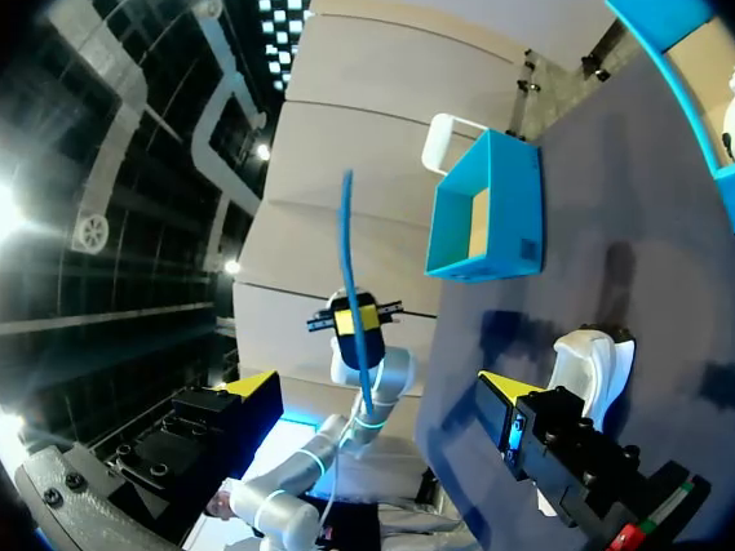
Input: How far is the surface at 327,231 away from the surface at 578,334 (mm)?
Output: 1809 mm.
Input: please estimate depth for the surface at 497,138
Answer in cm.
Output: 48.5 cm.
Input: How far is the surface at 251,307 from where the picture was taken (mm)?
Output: 1767 mm.
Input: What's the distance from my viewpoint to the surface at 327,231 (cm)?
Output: 193.4 cm.
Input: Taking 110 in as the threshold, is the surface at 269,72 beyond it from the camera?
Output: Yes.
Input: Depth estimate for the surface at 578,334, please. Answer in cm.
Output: 25.3 cm.
